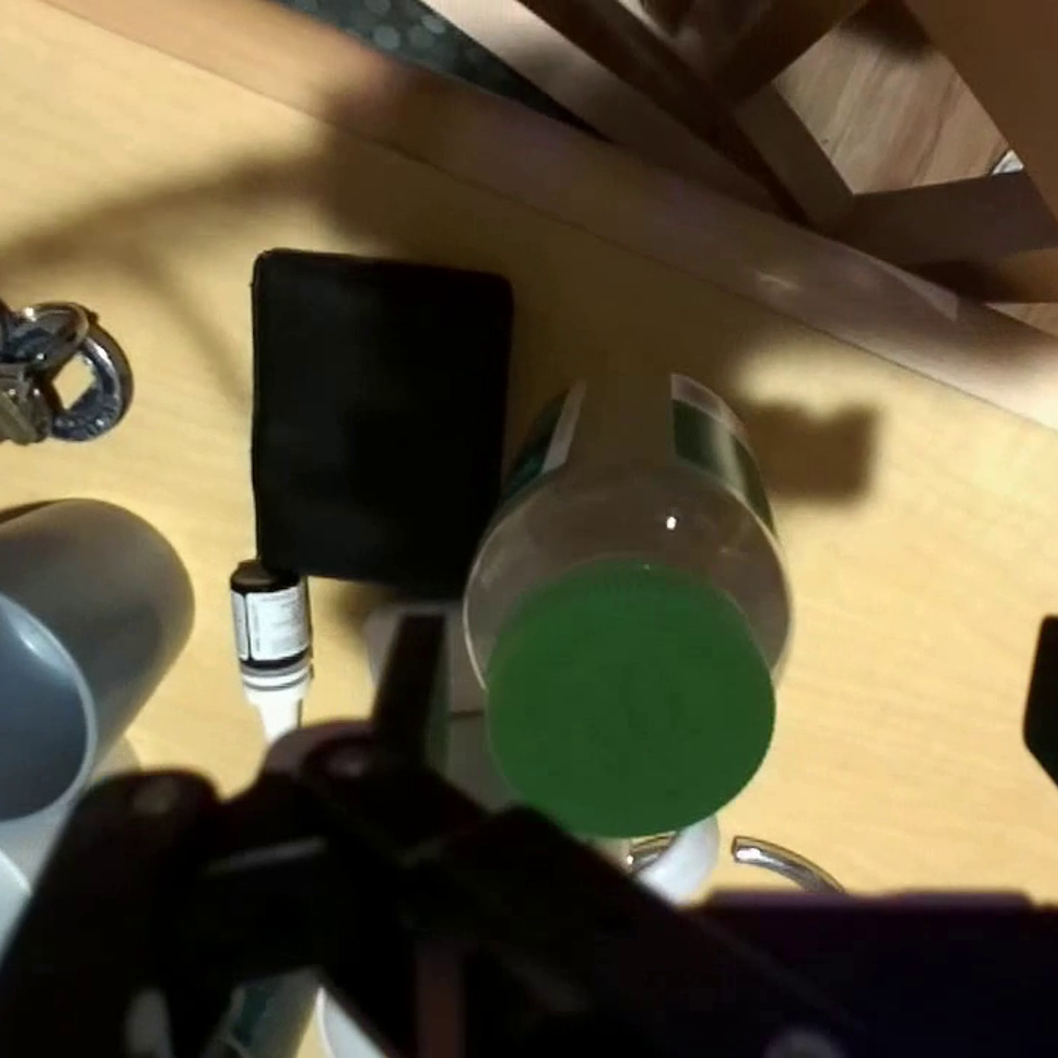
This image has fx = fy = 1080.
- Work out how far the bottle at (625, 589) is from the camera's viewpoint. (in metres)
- Estimated at 0.212 m.
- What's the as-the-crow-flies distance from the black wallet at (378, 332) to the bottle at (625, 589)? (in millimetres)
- 162 mm
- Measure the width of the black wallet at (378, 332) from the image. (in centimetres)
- About 8.2 cm across.
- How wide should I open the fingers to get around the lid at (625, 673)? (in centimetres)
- Roughly 5.7 cm.
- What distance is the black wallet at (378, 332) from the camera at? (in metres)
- The camera is 0.339 m from the black wallet at (378, 332).
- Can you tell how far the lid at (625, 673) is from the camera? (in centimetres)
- The camera is 21.6 cm from the lid at (625, 673).
